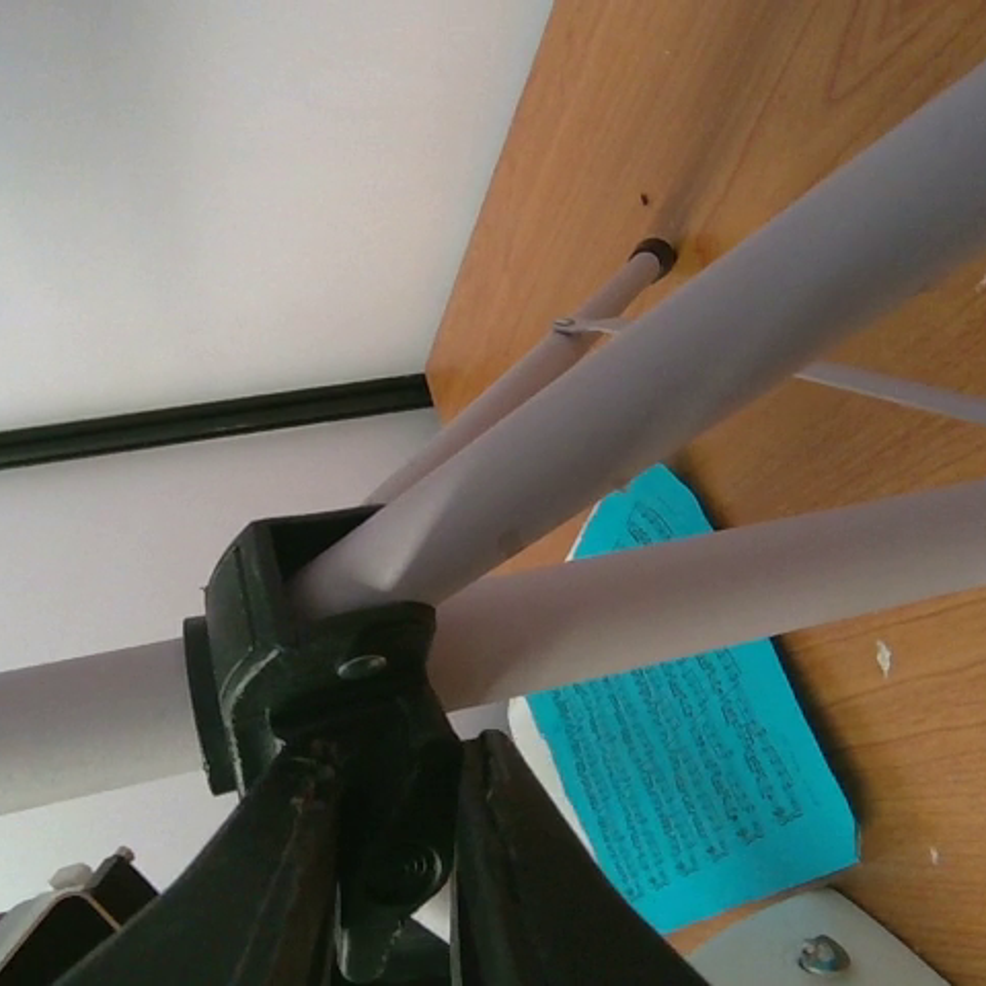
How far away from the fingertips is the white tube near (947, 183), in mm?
80

